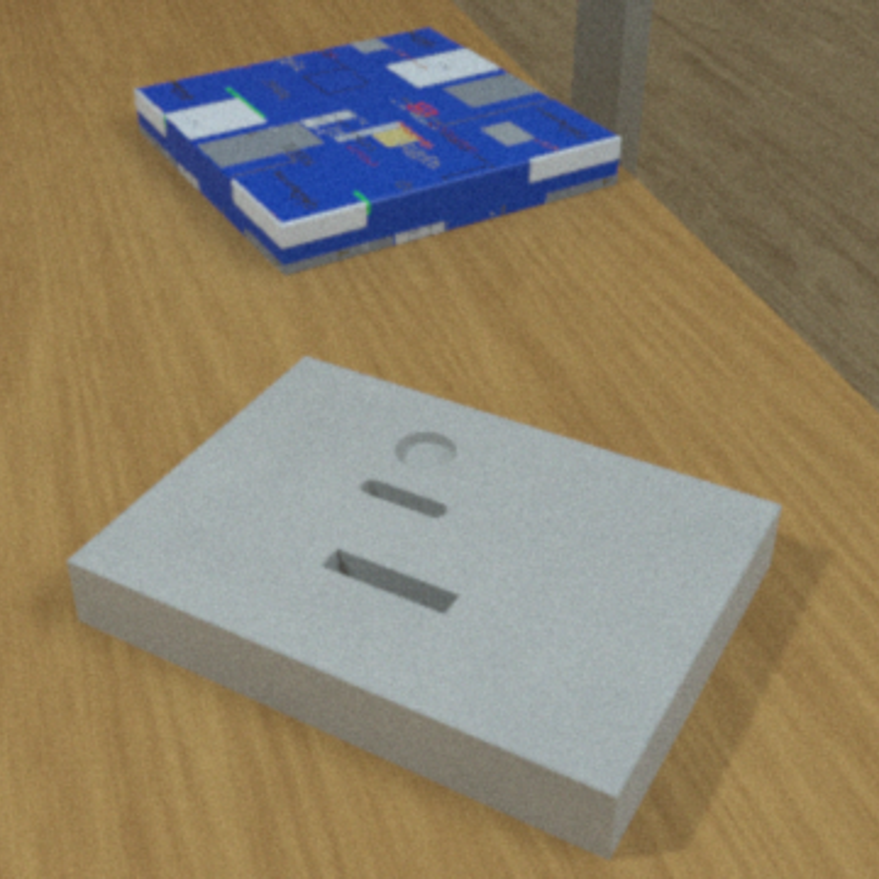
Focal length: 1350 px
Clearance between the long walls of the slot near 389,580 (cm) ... 0.8 cm
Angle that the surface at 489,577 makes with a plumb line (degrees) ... 90 degrees
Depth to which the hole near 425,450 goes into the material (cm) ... 0.4 cm
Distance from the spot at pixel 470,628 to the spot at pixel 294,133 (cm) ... 31.9 cm
